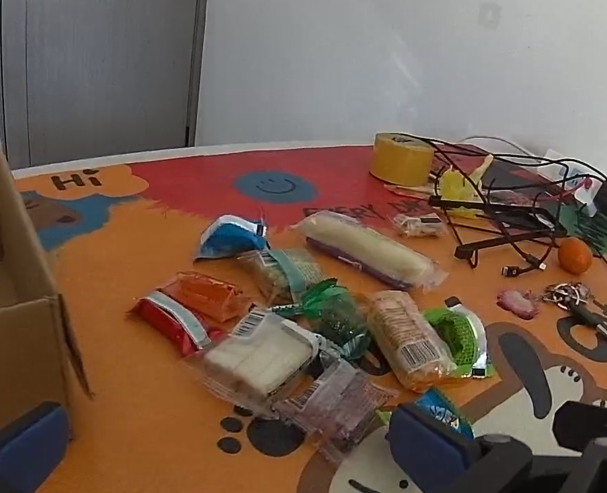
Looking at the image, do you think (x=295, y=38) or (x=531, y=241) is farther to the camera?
(x=295, y=38)

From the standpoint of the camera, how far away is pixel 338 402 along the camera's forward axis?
0.886ft

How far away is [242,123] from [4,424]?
1.69m

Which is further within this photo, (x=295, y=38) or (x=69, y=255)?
(x=295, y=38)

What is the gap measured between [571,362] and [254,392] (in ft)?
0.93

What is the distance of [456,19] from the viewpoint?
0.97 metres

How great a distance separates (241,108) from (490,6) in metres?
1.08

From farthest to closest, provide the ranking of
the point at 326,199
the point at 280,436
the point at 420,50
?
1. the point at 420,50
2. the point at 326,199
3. the point at 280,436

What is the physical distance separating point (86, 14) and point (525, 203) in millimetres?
1686

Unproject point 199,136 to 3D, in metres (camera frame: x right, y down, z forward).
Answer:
(-0.430, -0.470, 2.107)

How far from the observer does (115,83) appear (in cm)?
185.7

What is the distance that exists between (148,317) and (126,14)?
1.79 meters

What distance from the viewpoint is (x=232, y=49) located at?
1.77m

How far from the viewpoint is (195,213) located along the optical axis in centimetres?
48.4

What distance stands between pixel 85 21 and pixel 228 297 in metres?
1.76

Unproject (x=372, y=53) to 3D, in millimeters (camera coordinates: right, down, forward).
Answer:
(180, -479, 1200)

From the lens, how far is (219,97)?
1.91m

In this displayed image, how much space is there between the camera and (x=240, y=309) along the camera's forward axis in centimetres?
33.8

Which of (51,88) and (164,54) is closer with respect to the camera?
(51,88)

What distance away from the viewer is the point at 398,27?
1.11 metres

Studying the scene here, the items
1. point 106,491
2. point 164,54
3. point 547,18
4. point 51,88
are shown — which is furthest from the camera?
point 164,54

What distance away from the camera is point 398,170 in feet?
2.09

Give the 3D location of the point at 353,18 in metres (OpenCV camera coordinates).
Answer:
(0.144, -0.591, 1.232)
